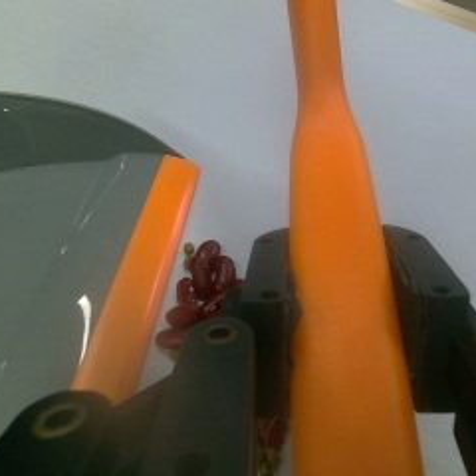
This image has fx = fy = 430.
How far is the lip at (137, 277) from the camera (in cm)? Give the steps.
Actual size: about 1.9 cm
Endpoints: (118, 270), (164, 287)
Size in the image = sqrt((164 - 118)^2 + (287 - 270)^2) = 49 px
Depth = focal length * actual size / size in the image = 430 * 1.9 / 49 = 16.7 cm
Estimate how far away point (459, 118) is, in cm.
25.6
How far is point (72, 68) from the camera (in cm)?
24.8
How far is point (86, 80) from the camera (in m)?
0.241
